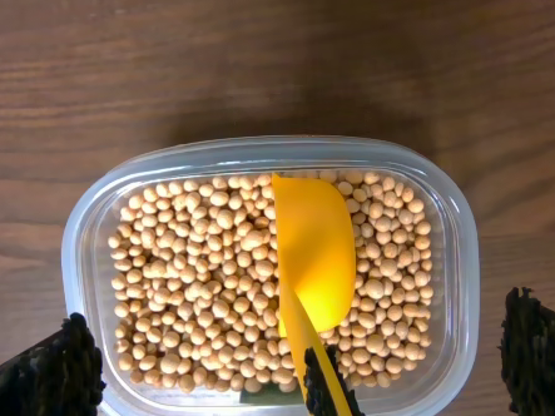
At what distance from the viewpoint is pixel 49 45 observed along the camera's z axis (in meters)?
0.218

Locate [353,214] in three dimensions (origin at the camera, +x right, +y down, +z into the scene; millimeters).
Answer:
(33, 3, 174)

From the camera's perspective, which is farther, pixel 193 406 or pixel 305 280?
pixel 193 406

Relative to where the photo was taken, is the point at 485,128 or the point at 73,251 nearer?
the point at 73,251

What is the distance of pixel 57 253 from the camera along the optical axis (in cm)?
23.5

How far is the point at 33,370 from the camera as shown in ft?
0.239

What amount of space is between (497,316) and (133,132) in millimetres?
229

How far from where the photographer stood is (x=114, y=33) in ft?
0.705

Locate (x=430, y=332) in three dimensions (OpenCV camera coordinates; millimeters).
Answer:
(65, 53, 172)

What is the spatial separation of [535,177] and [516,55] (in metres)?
0.065

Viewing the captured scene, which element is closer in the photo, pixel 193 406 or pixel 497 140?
pixel 193 406

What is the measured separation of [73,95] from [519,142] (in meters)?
0.242

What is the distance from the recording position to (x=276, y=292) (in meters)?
0.174

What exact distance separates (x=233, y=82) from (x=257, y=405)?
158mm

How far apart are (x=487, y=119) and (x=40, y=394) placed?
0.223 m

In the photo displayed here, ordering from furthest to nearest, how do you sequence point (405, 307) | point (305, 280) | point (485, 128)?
point (485, 128) → point (405, 307) → point (305, 280)

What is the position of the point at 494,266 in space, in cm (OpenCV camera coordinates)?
(12.2, 3.3, 22.4)

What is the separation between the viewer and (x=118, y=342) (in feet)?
0.569

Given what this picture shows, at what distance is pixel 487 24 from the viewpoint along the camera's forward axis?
8.10 inches

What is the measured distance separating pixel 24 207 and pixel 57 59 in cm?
8.4

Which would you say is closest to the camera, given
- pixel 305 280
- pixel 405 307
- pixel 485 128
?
pixel 305 280

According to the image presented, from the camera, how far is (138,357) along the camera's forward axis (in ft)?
0.575

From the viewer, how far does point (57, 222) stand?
0.761 feet
